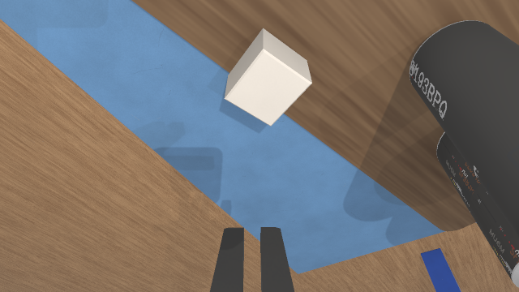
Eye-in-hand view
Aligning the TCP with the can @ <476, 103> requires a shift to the right.
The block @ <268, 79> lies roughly nine centimetres from the fingertips.
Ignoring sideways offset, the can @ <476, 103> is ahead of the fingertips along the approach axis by five centimetres.
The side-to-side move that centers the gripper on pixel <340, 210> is nine centimetres right.
